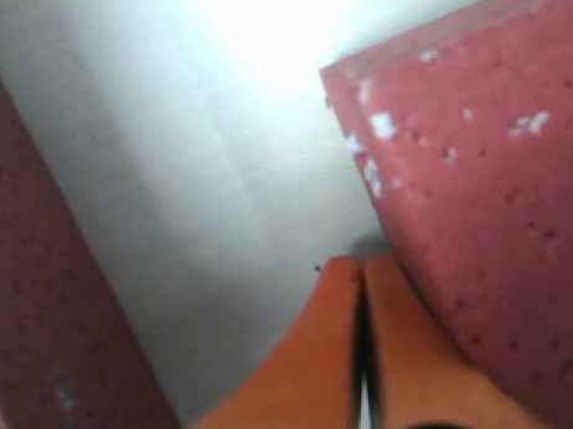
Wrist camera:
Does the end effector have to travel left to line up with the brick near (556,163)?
nope
